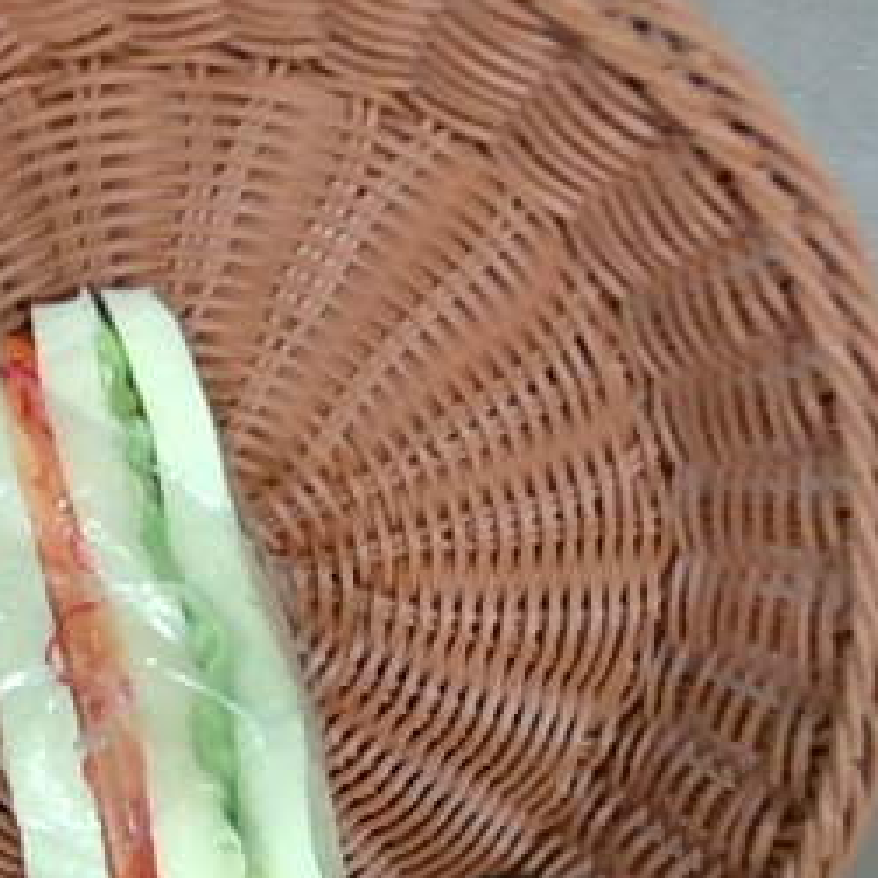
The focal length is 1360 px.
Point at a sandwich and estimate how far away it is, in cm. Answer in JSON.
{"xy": [159, 732], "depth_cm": 21.6}
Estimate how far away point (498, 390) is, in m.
0.289
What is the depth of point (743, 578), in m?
0.283
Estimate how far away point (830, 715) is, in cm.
26.6
